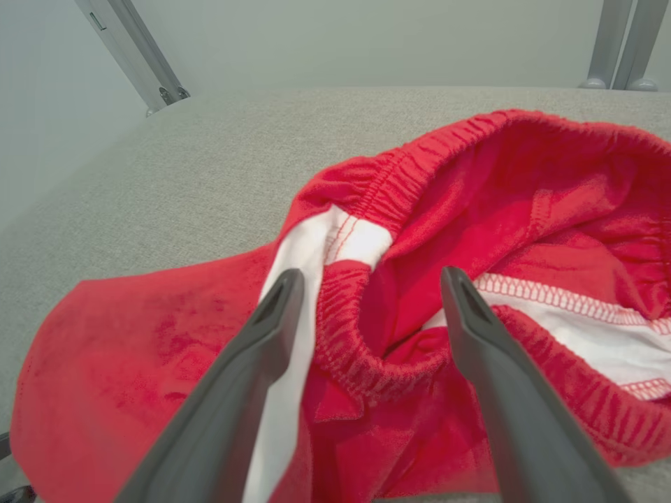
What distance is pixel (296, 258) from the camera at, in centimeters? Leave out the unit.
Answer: 11.0
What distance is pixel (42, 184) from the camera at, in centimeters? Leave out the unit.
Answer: 71.0
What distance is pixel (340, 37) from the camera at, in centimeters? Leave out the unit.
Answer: 63.1
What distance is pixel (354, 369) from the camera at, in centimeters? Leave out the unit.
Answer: 10.0
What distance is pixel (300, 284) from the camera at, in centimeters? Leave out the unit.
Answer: 10.3
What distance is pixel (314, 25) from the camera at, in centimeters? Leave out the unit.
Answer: 63.8
